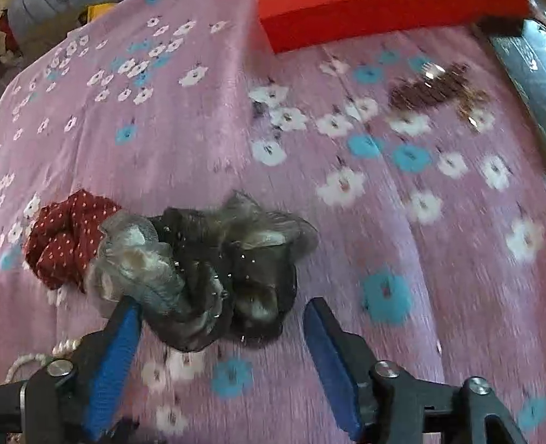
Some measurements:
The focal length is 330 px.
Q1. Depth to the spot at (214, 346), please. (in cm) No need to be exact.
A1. 17 centimetres.

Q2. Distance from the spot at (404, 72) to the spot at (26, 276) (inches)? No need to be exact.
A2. 14 inches.

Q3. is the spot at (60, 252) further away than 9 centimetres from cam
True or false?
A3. True.

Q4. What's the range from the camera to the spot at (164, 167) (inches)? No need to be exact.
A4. 9 inches.

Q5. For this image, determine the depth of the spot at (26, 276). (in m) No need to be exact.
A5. 0.24 metres.

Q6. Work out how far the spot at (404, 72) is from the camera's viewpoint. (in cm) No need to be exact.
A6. 20 centimetres.

